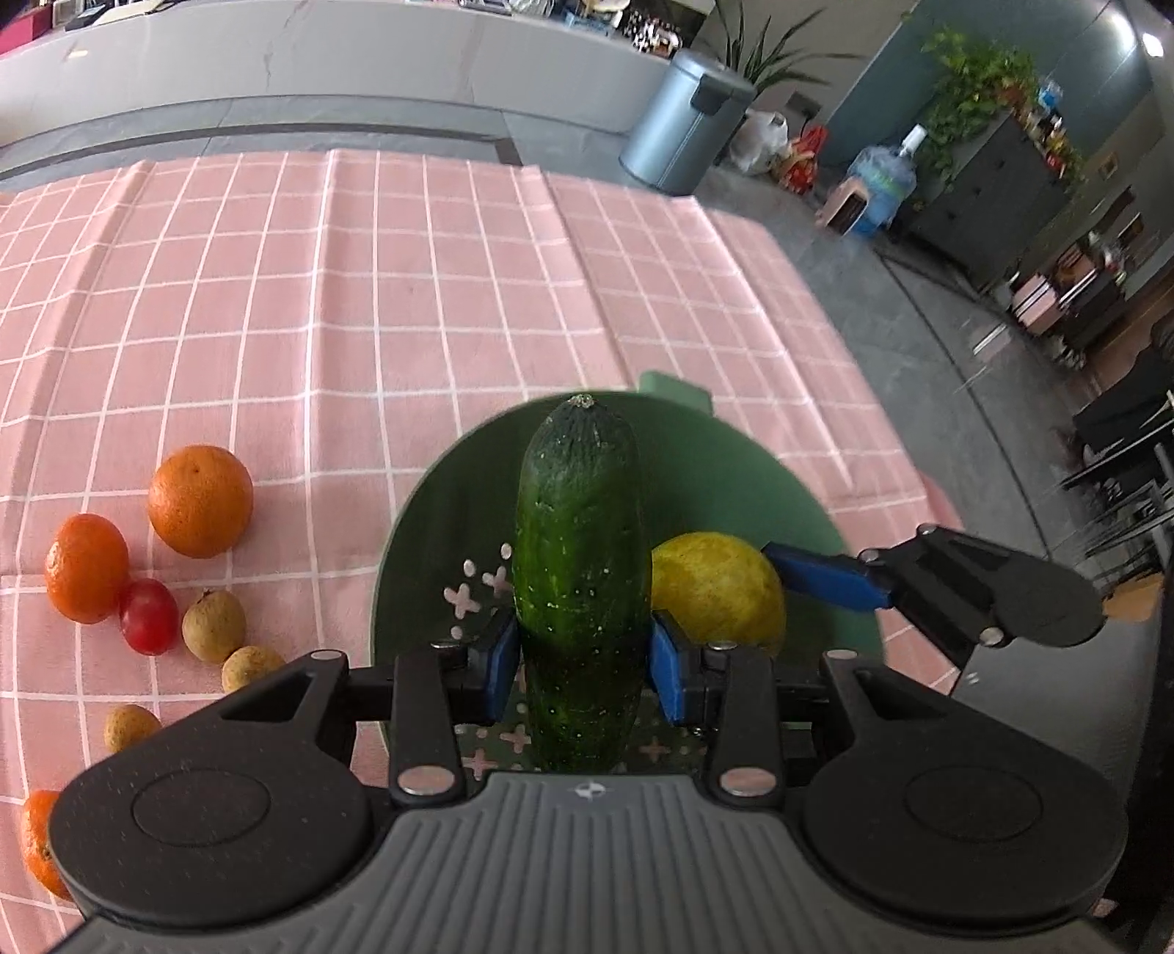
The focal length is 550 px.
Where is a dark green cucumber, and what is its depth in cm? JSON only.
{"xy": [580, 580], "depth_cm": 11.4}
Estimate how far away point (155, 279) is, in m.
0.23
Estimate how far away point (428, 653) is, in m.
0.10
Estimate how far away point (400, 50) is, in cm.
102.6
